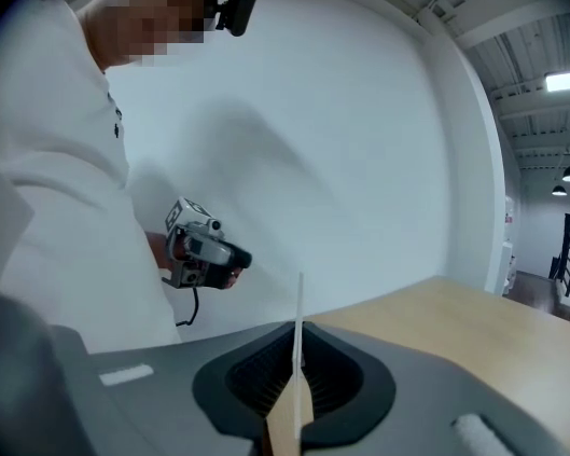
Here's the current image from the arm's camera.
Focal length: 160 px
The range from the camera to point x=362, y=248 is 57 cm.
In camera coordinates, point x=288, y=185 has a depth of 50 cm.
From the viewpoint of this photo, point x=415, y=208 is 62 cm away.
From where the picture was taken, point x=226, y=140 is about 46 cm away.
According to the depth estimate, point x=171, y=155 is 43 cm from the camera.
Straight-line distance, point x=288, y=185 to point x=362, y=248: 36 cm.
